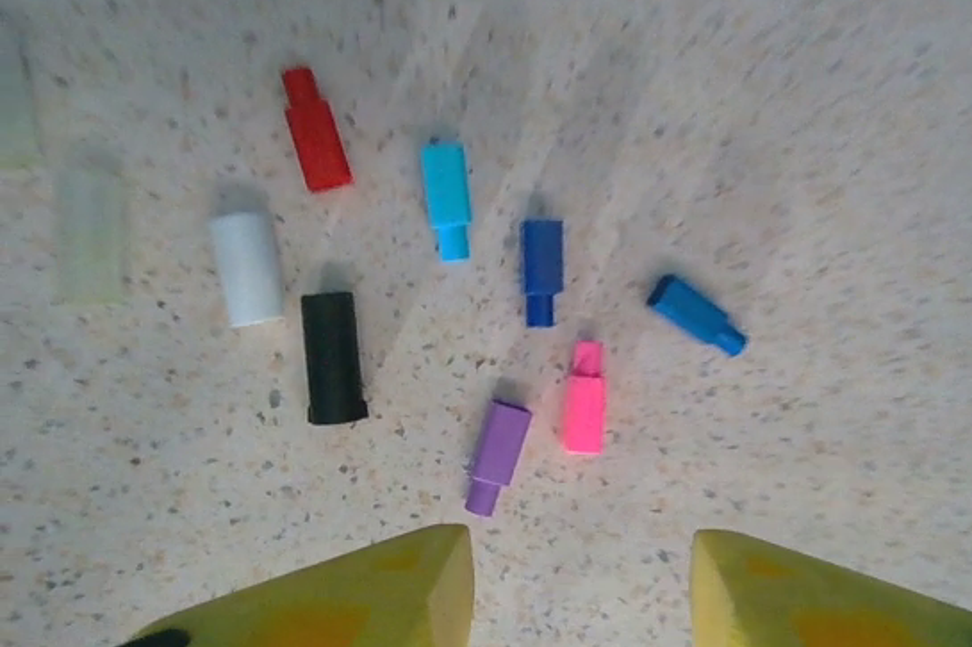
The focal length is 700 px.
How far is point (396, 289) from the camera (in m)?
0.213
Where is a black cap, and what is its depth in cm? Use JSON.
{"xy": [327, 312], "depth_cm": 19.8}
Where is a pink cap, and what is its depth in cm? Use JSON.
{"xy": [584, 410], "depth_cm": 21.6}
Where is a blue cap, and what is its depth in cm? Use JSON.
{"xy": [441, 159], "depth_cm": 20.6}
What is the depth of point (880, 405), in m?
0.255
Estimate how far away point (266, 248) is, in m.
0.196
